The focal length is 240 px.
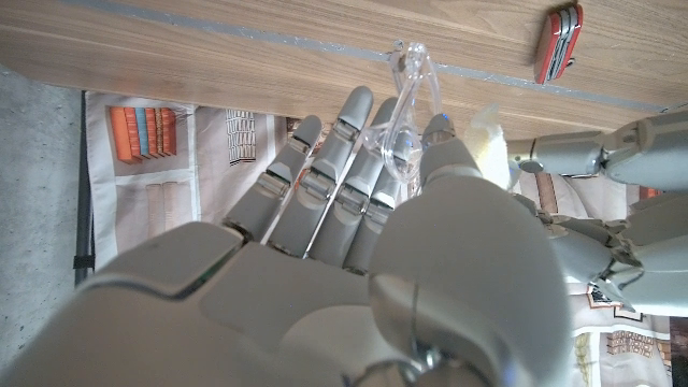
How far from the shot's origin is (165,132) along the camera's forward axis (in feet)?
1.790

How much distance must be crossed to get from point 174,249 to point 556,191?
94.7 centimetres

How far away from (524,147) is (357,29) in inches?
10.25

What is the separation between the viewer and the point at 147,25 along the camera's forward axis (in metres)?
0.316

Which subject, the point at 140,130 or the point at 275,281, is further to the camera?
the point at 140,130

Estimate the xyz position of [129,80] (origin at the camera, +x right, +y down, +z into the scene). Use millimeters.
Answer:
(-406, -209, 443)

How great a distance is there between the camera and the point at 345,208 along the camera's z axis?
0.119 meters

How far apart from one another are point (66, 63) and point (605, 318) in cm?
137.4

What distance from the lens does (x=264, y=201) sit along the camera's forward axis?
0.336ft

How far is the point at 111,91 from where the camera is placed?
1.599ft

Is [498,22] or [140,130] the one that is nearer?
[498,22]

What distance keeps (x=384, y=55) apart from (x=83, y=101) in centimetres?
63.9

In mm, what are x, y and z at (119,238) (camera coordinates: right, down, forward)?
(-500, 73, 522)

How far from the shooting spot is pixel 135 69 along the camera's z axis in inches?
16.13

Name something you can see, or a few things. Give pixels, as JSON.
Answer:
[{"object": "clear glasses", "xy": [406, 102]}]

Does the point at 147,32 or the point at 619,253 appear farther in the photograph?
the point at 147,32

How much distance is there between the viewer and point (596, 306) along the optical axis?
0.702 metres

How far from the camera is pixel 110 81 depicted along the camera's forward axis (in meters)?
0.448
